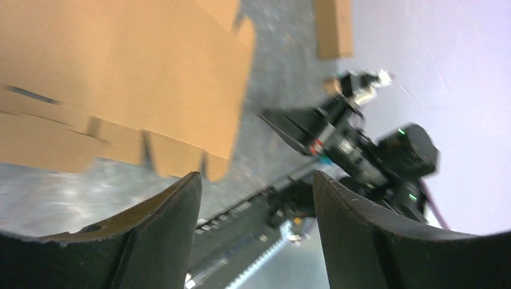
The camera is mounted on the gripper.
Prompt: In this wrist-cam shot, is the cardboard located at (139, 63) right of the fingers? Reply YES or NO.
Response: NO

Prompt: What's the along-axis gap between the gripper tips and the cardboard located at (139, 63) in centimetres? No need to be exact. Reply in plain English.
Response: Around 16 cm to go.

